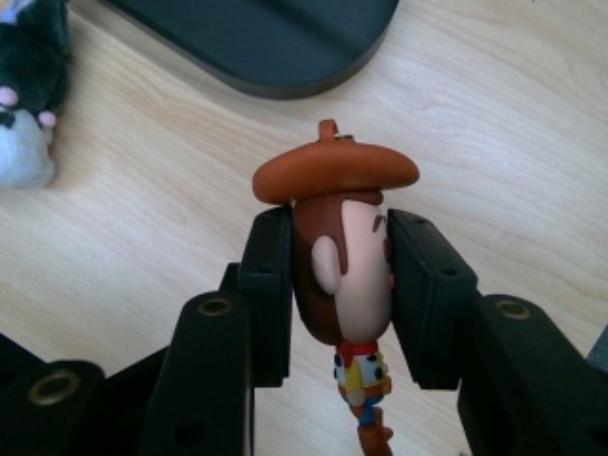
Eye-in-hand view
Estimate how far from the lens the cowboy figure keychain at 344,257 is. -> 0.087 meters from the camera.
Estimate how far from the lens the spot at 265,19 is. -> 0.277 meters from the camera.
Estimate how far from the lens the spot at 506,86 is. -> 0.275 meters from the camera.
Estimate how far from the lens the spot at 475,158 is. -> 0.275 meters from the camera.
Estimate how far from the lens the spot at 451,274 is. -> 0.074 meters from the camera.
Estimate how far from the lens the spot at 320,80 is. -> 0.250 meters from the camera.
